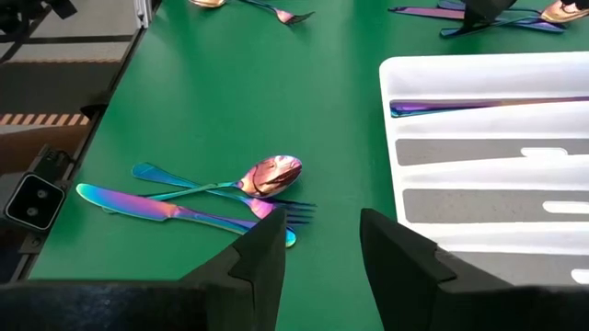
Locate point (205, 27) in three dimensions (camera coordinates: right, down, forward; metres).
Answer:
(-0.137, -0.212, 0.447)

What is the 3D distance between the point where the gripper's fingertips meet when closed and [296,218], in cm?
17.2

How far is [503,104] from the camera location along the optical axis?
0.327 metres

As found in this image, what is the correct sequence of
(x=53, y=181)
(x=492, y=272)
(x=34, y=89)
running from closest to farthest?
(x=492, y=272) < (x=53, y=181) < (x=34, y=89)

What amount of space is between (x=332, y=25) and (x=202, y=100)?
217mm

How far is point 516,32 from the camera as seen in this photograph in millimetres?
395

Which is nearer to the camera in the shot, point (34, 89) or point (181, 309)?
point (181, 309)

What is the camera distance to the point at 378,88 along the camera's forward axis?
1.176 ft

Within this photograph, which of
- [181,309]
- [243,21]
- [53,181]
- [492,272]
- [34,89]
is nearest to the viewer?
[181,309]

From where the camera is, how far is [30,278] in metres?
0.263

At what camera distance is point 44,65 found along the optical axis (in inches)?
71.35

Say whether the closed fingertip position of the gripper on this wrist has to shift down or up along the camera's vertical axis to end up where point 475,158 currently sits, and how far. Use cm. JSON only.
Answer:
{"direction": "up", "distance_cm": 2.7}

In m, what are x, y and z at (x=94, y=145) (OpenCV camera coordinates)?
(-0.231, -0.025, 0.338)

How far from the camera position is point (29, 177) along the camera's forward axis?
27.0 centimetres

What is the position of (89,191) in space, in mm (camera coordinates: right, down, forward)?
(-209, 25, 298)

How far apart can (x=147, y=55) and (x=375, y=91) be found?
320mm

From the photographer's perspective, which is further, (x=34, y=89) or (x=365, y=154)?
(x=34, y=89)

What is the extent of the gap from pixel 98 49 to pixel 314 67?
205.4 cm

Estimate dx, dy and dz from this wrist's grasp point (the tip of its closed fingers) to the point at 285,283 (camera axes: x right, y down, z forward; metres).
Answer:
(-0.019, 0.079, 0.140)

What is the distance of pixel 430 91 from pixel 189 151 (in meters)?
0.278

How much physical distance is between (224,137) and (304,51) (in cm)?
16.8

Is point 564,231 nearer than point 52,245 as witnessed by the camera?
Yes

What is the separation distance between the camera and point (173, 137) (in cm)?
33.8

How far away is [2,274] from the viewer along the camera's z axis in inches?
10.73

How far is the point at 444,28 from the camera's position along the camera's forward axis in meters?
0.410

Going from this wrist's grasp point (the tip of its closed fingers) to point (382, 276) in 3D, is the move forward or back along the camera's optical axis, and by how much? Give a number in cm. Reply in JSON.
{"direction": "back", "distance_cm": 2.4}

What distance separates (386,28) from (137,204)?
1.270ft
